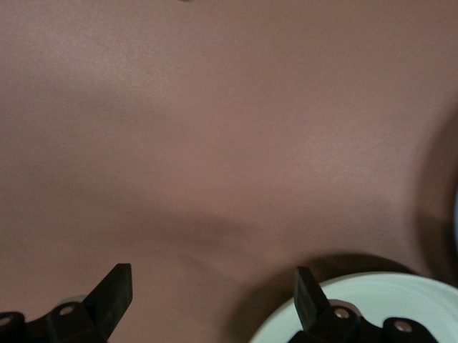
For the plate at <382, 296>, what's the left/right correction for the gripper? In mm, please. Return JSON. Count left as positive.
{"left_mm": -120}

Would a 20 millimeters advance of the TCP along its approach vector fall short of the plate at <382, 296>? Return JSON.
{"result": true}

